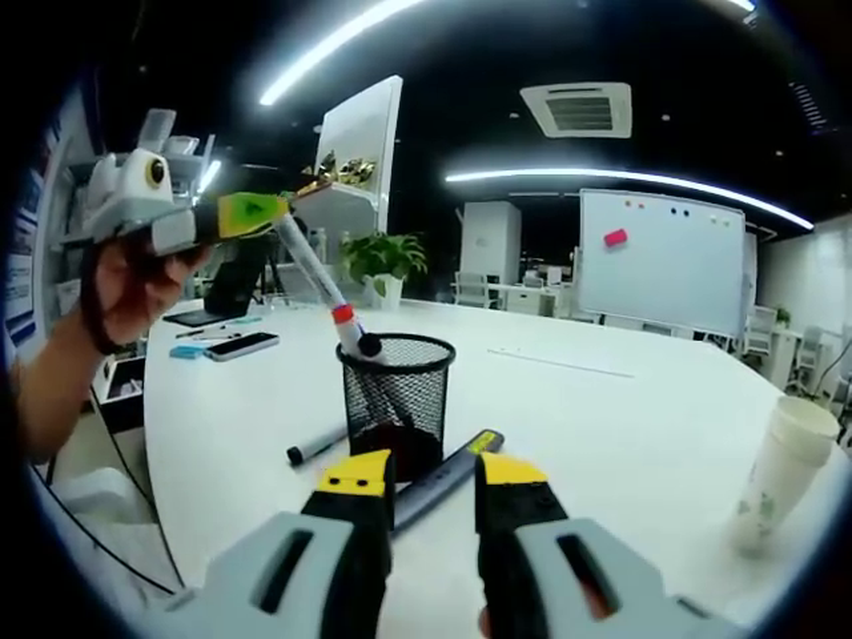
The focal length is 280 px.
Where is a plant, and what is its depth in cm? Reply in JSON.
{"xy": [380, 253], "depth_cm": 97.8}
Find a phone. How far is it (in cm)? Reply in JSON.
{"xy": [237, 346], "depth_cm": 42.9}
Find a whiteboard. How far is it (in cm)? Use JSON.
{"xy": [675, 273], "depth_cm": 90.0}
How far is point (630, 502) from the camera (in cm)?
14.1
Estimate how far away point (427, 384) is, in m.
0.18
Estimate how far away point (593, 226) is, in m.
1.11
